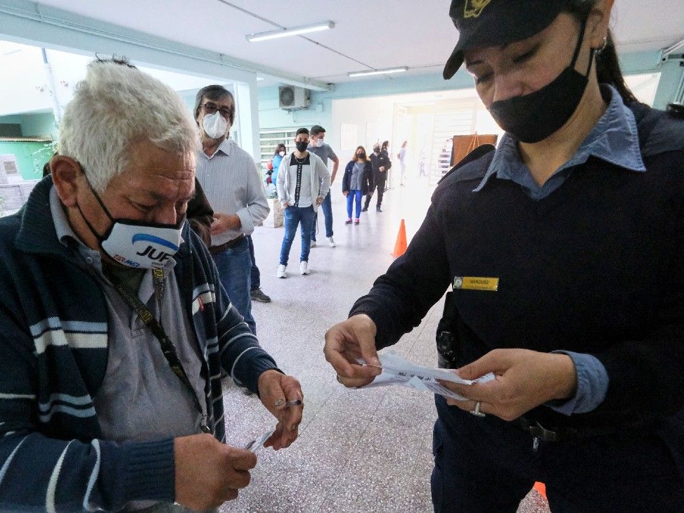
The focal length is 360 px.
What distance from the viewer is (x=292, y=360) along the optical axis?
2564 millimetres

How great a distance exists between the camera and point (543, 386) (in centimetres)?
68

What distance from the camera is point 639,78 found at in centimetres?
836

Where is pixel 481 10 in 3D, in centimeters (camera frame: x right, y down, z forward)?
(26, -48, 75)

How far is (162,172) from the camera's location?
27.7 inches

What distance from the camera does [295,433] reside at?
0.91m

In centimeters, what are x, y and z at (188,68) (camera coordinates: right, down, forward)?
(-249, -302, 558)

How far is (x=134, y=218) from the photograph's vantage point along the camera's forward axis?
72 centimetres

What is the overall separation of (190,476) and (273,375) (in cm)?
34

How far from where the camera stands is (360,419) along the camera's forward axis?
2025 millimetres

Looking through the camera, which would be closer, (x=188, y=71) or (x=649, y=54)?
(x=188, y=71)

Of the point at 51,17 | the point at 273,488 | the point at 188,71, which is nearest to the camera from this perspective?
the point at 273,488

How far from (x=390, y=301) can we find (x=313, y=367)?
167 cm

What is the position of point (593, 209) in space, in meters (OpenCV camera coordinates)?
(0.45, -0.09, 0.74)

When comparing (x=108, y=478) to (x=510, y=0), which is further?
(x=510, y=0)

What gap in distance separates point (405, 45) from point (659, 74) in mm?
4890

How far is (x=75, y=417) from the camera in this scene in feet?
2.10

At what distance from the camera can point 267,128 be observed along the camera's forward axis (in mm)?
10853

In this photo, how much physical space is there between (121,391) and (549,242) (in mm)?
915

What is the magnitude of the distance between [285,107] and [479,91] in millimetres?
9778

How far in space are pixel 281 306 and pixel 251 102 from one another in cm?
514

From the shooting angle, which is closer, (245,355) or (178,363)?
(178,363)

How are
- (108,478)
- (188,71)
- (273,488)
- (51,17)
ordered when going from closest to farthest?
1. (108,478)
2. (273,488)
3. (51,17)
4. (188,71)
